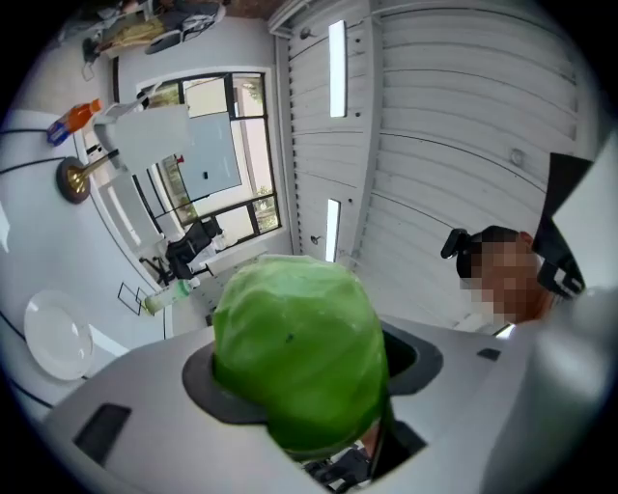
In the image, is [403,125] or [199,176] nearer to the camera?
[403,125]

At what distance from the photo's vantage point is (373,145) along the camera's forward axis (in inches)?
50.11

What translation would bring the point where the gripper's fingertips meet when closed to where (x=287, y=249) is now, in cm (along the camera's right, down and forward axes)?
(-66.3, 2.6, 382.7)

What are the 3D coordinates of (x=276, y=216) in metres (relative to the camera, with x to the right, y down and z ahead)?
(-0.866, -0.749, 3.553)

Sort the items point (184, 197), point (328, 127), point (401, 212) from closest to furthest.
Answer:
point (401, 212)
point (328, 127)
point (184, 197)

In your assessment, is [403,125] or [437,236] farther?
[437,236]

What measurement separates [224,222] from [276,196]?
1296 millimetres

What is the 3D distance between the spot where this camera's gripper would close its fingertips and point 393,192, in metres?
1.76

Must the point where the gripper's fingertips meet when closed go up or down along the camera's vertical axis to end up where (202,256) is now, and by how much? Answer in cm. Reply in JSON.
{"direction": "down", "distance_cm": 11.4}

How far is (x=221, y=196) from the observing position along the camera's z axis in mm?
2503

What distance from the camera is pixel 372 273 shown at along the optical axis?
2.22 metres

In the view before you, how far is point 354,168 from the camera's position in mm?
1718

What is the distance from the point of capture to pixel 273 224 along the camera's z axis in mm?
3621

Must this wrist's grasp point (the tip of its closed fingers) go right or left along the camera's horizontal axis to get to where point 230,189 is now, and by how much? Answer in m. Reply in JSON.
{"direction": "left", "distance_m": 1.597}

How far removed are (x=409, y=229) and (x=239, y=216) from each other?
3071mm

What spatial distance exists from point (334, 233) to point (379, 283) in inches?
43.51

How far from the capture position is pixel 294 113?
6.650 ft

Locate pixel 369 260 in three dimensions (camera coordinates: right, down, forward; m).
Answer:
(0.903, 0.212, 2.183)

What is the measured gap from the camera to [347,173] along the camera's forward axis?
1846 mm

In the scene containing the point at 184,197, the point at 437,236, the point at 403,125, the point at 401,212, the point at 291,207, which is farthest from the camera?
the point at 291,207

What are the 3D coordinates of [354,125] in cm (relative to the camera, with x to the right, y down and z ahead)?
(51.8, -144.2, 141.2)

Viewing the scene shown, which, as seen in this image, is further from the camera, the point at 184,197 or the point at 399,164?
the point at 184,197

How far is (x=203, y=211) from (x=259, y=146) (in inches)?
66.41

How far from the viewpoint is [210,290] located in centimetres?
254.5

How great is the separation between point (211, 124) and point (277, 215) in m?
2.38

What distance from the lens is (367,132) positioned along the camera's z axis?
3.890 feet

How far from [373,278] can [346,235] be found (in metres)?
0.83
